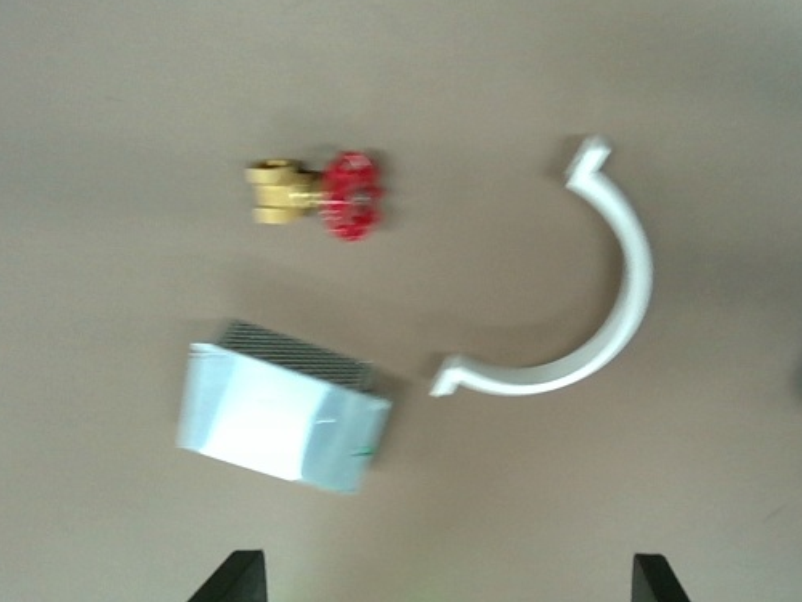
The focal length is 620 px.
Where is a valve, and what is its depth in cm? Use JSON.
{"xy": [345, 193], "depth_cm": 34.7}
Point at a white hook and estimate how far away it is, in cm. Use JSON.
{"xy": [584, 177], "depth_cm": 35.6}
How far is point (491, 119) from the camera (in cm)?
36.5
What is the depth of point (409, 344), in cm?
44.7
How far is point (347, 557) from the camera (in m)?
0.57
